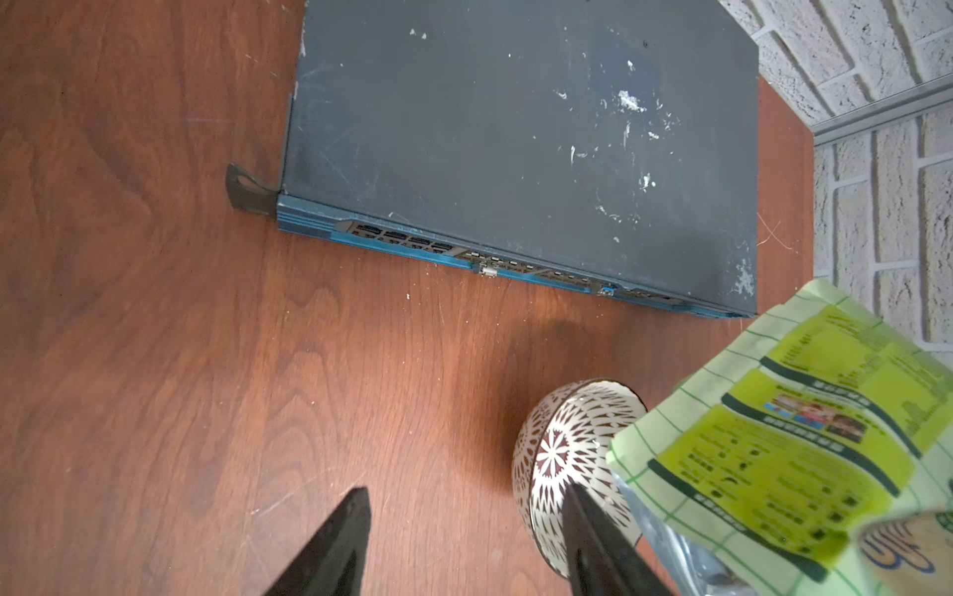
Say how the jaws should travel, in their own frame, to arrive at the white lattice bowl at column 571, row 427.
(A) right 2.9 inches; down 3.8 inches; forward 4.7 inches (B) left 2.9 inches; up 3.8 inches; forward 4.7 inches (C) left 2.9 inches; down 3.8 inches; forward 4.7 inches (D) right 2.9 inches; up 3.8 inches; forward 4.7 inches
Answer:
(A) right 2.9 inches; down 3.8 inches; forward 4.7 inches
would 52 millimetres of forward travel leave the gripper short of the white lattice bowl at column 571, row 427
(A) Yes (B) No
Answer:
(A) Yes
